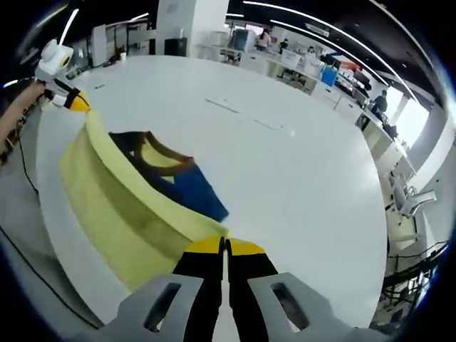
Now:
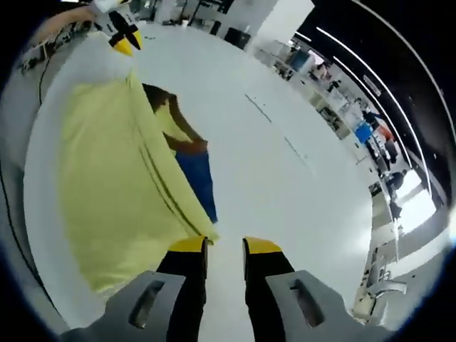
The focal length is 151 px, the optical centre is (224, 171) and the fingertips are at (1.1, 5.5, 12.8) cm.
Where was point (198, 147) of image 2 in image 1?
[188, 165]
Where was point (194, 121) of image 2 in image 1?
[174, 145]
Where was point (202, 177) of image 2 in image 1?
[203, 184]
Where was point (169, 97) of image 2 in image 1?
[146, 135]
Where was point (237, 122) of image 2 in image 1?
[209, 128]
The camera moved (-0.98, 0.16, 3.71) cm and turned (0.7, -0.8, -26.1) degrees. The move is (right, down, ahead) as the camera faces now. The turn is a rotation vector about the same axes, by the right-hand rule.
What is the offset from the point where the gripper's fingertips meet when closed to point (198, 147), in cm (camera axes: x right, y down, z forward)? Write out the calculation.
Same point in image 1: (188, 165)
Lens distortion: small
Without the rotation = (188, 165) rotated by (-0.7, 0.8, 26.1) degrees = (196, 152)
Disparity in y = 152 - 147 = 5 px, too small to triangulate
Depth ≈ 22.4 cm
Right of the camera = (x - centre x) * depth / focal length = (198 - 224) * 22.4 / 151 = -3.9 cm
Down from the camera = (y - centre y) * depth / focal length = (147 - 171) * 22.4 / 151 = -3.6 cm
From the fingertips = (right, down, depth) - fingertips = (-3.9, -3.6, 22.4) - (1.1, 5.5, 12.8) = (-5.0, -9.1, 9.6) cm
Would the fingertips close on that exact spot? no
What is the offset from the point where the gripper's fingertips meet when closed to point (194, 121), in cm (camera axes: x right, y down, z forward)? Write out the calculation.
Same point in image 1: (174, 145)
Lens distortion: small
Without the rotation = (174, 145) rotated by (-0.7, 0.8, 26.1) degrees = (192, 128)
Disparity in y = 128 - 121 = 7 px, too small to triangulate
Depth ≈ 26.0 cm
Right of the camera ≈ -5.6 cm
Down from the camera ≈ -9.1 cm
From the fingertips = (right, down, depth) - fingertips = (-5.6, -9.1, 26.0) - (1.1, 5.5, 12.8) = (-6.7, -14.6, 13.2) cm
Would the fingertips close on that exact spot? no
